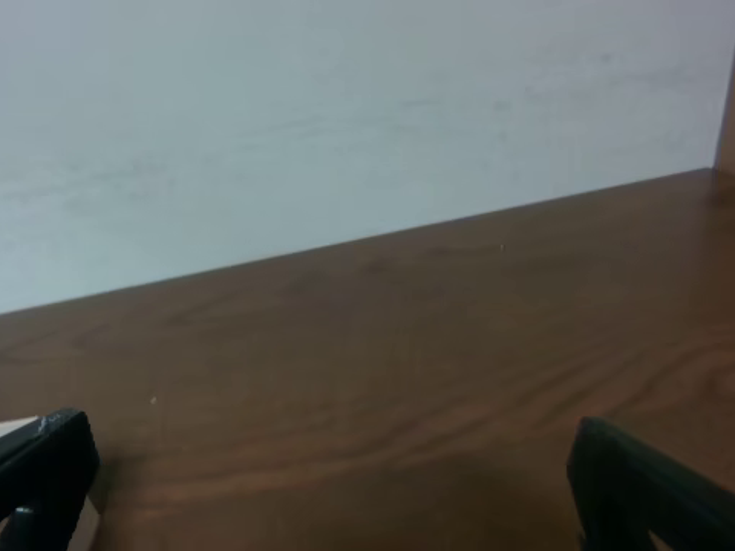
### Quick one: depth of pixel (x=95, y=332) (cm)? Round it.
51 centimeters

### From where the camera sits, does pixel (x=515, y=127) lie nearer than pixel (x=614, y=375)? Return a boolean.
false

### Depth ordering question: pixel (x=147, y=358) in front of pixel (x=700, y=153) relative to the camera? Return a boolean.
true

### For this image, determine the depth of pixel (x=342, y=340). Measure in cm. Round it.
45 centimeters

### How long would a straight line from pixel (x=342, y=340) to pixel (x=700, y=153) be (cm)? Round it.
54 centimeters

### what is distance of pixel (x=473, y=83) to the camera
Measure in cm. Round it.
57 centimeters

